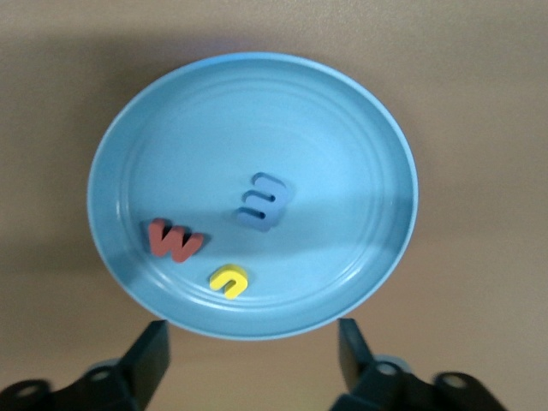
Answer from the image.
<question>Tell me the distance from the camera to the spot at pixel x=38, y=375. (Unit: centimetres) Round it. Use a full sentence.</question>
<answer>From the viewpoint of this photo, the spot at pixel x=38, y=375 is 29 centimetres away.</answer>
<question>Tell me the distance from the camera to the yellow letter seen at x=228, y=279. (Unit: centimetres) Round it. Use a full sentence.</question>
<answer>From the viewpoint of this photo, the yellow letter seen at x=228, y=279 is 24 centimetres away.</answer>
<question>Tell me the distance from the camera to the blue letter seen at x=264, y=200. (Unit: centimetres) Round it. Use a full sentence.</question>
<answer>From the viewpoint of this photo, the blue letter seen at x=264, y=200 is 21 centimetres away.</answer>
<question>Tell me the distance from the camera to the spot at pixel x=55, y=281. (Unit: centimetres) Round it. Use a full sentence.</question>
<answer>From the viewpoint of this photo, the spot at pixel x=55, y=281 is 24 centimetres away.</answer>
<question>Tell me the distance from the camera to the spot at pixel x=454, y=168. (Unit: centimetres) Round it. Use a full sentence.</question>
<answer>From the viewpoint of this photo, the spot at pixel x=454, y=168 is 22 centimetres away.</answer>
